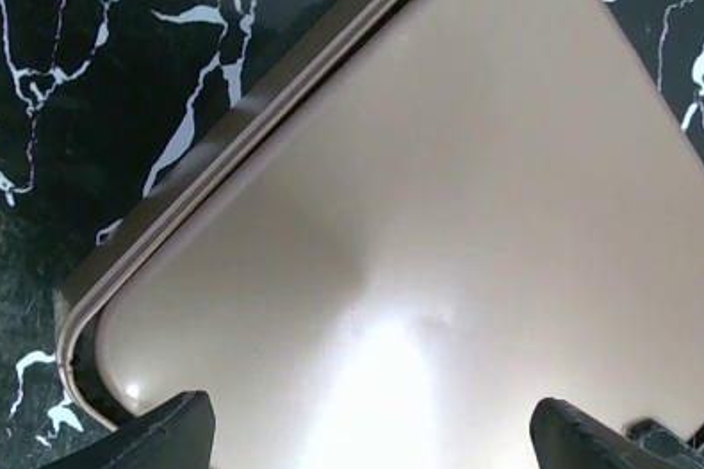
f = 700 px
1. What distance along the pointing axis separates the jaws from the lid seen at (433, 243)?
7 centimetres.
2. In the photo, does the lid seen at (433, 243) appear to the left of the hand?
Nope.
